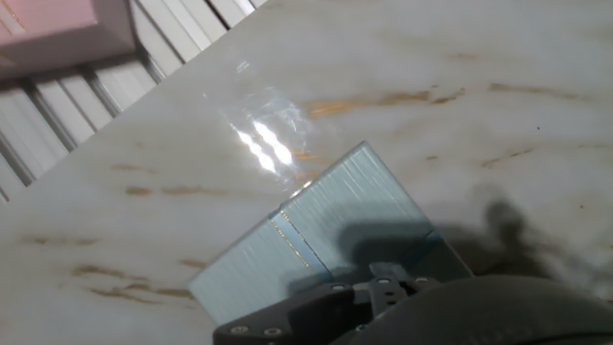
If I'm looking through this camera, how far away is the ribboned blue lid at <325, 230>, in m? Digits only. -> 0.282
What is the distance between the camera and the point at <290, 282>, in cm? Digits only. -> 28.1
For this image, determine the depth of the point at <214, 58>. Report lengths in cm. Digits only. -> 35.8
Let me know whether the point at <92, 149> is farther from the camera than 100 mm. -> Yes
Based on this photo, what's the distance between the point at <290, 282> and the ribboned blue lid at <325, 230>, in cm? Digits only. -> 4.0
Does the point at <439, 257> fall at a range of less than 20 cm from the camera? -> No
